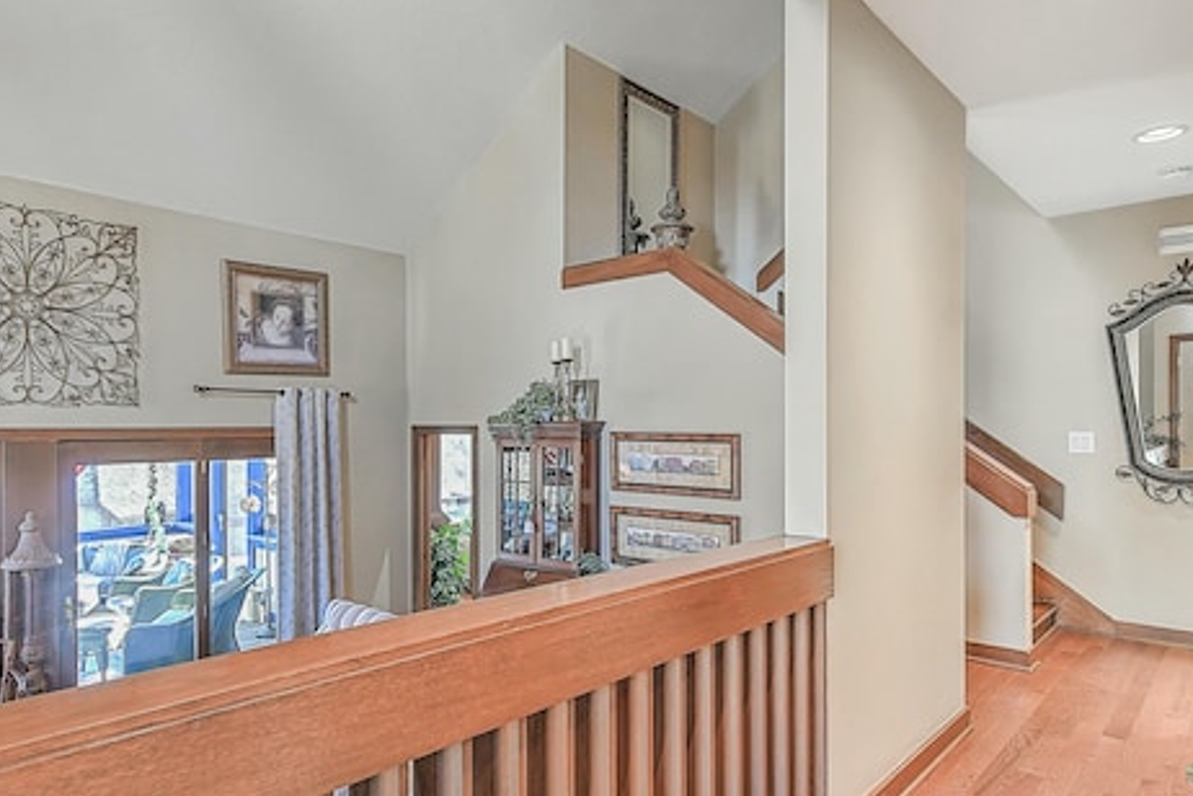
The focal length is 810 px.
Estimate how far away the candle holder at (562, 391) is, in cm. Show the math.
Edges: (562, 357), (566, 421)
True span ≈ 36.9 cm
Span in the image = sqrt((566 - 562)^2 + (421 - 357)^2) = 64 px
Distance = focal length * true span / span in the image = 810 * 36.9 / 64 = 467.0 cm
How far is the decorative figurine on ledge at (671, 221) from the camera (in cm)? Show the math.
Edges: (675, 185), (656, 248)
True span ≈ 36.9 cm
Span in the image = sqrt((675 - 656)^2 + (248 - 185)^2) = 66 px
Distance = focal length * true span / span in the image = 810 * 36.9 / 66 = 452.9 cm
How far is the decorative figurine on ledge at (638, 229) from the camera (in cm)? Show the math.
Edges: (633, 198), (633, 253)
True span ≈ 37.1 cm
Span in the image = 253 - 198 = 55 px
Distance = focal length * true span / span in the image = 810 * 37.1 / 55 = 546.4 cm
